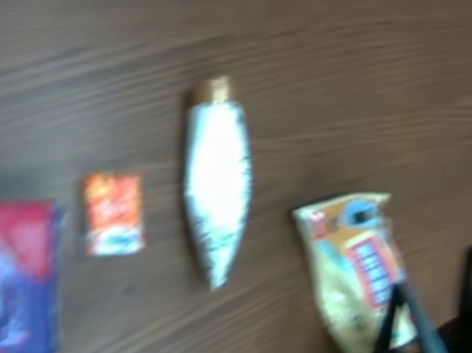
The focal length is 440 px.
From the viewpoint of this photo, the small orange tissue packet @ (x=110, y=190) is 40.6 centimetres away.
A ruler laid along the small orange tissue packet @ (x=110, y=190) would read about 7.7 centimetres.
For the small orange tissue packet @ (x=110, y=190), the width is 5.1 centimetres.
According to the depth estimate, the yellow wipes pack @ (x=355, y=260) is 51.9 centimetres from the camera.
